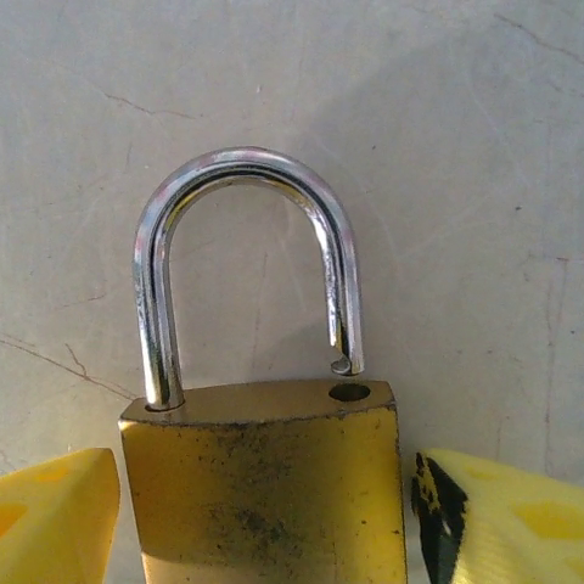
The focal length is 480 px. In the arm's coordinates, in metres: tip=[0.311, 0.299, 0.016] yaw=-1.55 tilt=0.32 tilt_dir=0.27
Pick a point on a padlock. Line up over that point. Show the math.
Padlock: pixel (263, 488)
Spot straight below the gripper: (264, 473)
Offset right in the image ≈ 0.001 m
Offset up in the image ≈ 0.006 m (measured in the arm's xy plane; from this camera angle, the point appears below the landing spot)
Image right, in the arm's axes = (cos(yaw), sin(yaw)) = (cos(-1.55), sin(-1.55)) = (0.021, -1.000)
Image up, in the arm's axes = (-sin(yaw), cos(yaw)) = (1.000, 0.021)
Move = offset right × image right + offset up × image up = 0.001 × (0.021, -1.000) + 0.006 × (1.000, 0.021) = (0.006, -0.001) m
Target = tip + move = (0.311, 0.299) + (0.006, -0.001) = (0.317, 0.298) m
Length of the move = √(0.006² + (-0.001)²) = 0.006 m
Lined up already (within 0.02 m)? 0.006 < 0.02, so yes
